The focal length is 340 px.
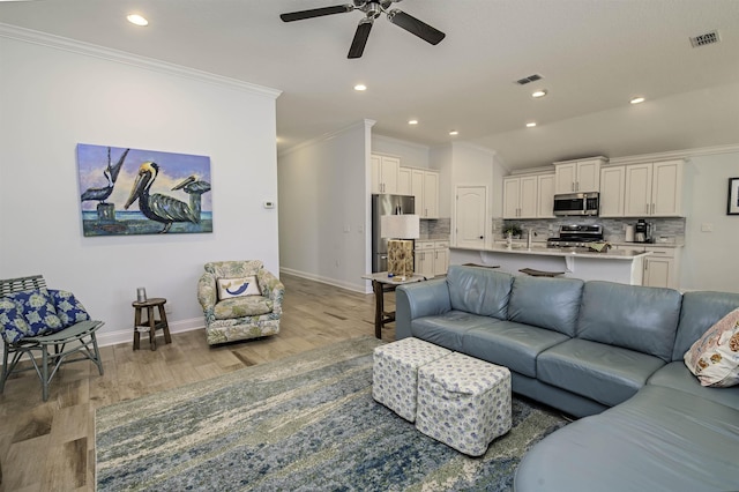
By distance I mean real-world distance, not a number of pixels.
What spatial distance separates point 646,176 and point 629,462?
21.0ft

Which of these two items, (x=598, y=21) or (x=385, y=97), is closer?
(x=598, y=21)

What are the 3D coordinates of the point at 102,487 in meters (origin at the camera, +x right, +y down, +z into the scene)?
(-1.29, 1.17, 1.64)

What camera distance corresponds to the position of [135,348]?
135 inches

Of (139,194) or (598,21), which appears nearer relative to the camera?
(598,21)

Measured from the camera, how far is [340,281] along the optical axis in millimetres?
6602

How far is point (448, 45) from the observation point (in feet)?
10.8

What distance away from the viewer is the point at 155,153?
3.70 m

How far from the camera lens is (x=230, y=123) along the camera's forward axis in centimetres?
421

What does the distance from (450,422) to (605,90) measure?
4707 mm

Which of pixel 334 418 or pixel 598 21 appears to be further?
pixel 598 21

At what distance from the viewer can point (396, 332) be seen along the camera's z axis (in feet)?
10.7

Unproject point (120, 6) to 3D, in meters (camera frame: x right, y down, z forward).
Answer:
(-1.98, -1.90, 2.69)

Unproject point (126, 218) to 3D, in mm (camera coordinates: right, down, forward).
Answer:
(-2565, -286, 3578)

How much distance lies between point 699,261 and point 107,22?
8496 millimetres

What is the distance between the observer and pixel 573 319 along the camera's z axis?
2.55 metres

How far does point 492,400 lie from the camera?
1863 mm

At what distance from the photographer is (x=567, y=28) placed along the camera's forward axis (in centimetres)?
299

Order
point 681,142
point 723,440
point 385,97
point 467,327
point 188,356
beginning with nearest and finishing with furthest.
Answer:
point 723,440 < point 467,327 < point 188,356 < point 385,97 < point 681,142

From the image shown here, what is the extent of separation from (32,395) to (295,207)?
573 centimetres

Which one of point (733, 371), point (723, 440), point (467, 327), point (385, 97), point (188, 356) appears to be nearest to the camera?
point (723, 440)

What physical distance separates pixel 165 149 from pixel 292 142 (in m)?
3.78

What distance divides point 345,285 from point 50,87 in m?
4.71
